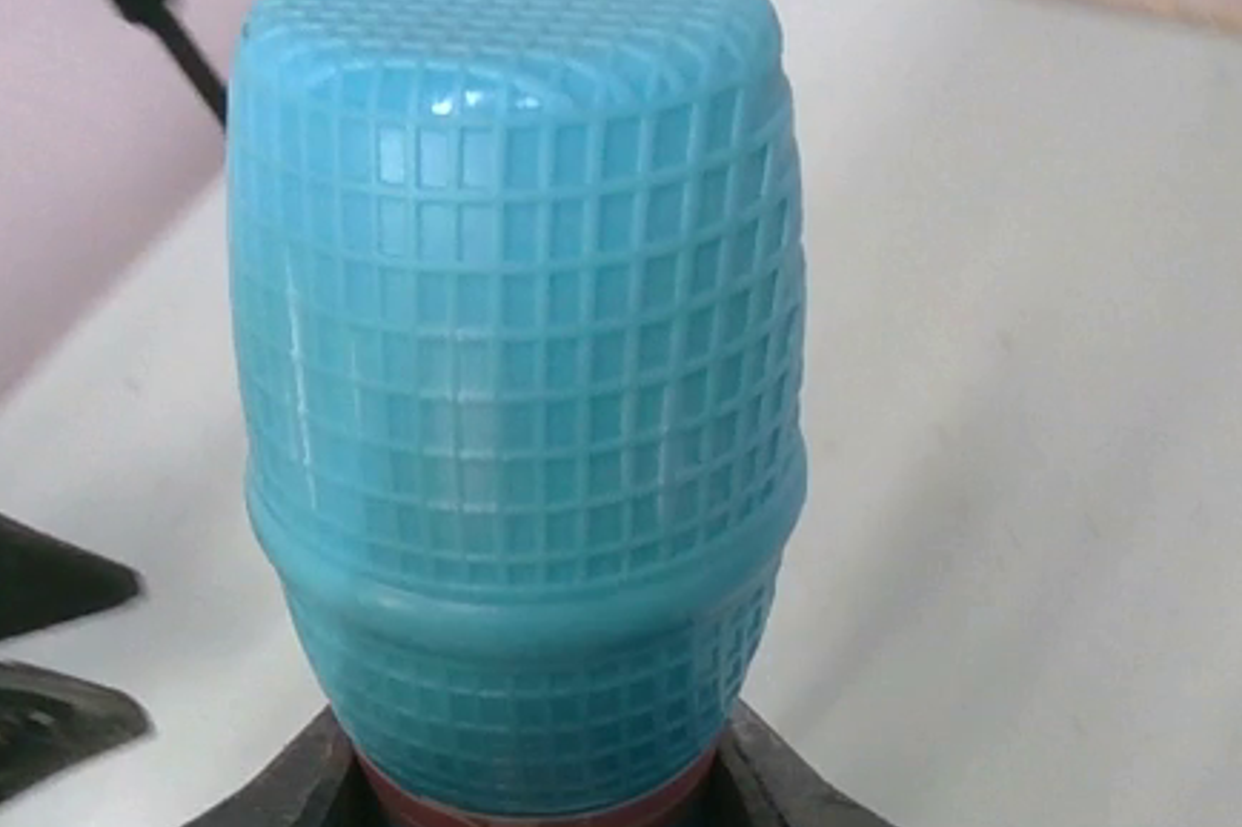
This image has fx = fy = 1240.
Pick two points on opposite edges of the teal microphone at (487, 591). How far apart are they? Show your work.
Actual span ≈ 3.7 cm
Edge pixels: (286, 594), (772, 587)
Apparent span = sqrt((772 - 286)^2 + (594 - 587)^2) = 486 px
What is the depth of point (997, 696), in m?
0.455
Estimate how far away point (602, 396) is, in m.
0.079
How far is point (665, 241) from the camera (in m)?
0.075
